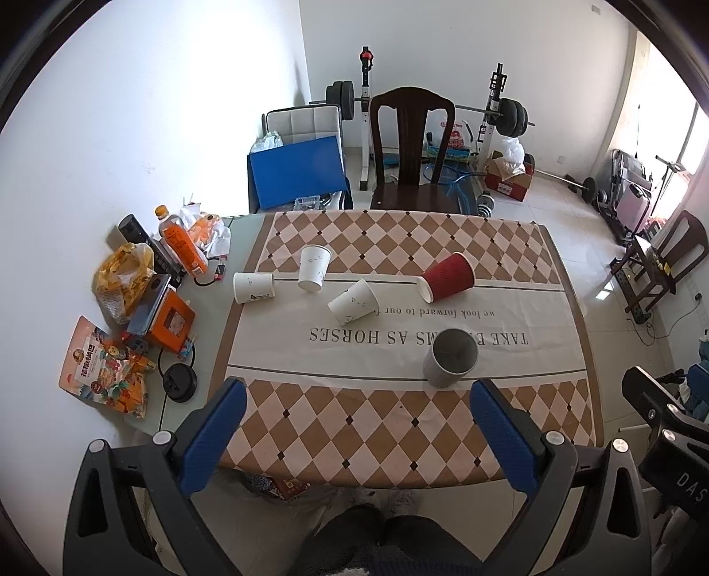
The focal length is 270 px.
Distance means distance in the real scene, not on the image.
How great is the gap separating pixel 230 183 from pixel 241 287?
69.7 cm

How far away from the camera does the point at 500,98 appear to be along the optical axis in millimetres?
1547

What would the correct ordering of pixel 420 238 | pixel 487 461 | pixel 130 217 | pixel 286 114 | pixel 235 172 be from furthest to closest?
pixel 286 114, pixel 235 172, pixel 420 238, pixel 130 217, pixel 487 461

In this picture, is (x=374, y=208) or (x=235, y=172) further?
(x=374, y=208)

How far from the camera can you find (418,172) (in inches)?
52.18

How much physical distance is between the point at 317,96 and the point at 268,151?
1.32 meters

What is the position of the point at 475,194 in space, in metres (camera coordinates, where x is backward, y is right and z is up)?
(-1.900, 0.957, 0.840)

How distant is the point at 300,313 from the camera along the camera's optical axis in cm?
60.6

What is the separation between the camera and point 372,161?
2.23m

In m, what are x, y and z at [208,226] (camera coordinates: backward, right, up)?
(-0.732, -0.449, 0.227)

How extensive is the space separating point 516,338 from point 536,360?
0.07m

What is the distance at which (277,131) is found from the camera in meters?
1.23

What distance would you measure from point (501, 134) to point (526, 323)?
1929 mm

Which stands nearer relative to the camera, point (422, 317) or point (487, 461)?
point (487, 461)

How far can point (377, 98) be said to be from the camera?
1041mm

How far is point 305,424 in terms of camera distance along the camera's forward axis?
1.556 ft

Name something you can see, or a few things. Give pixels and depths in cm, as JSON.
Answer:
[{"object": "dark wooden chair", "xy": [412, 150], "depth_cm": 123.1}, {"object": "yellow bag", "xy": [123, 276], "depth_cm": 44.4}, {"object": "orange bottle", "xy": [179, 242], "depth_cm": 56.5}, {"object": "orange box", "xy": [170, 321], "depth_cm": 52.2}, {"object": "grey mug", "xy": [451, 356], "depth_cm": 48.8}, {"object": "red ribbed cup", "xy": [448, 276], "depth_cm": 55.0}]

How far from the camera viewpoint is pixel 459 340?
46.1 cm
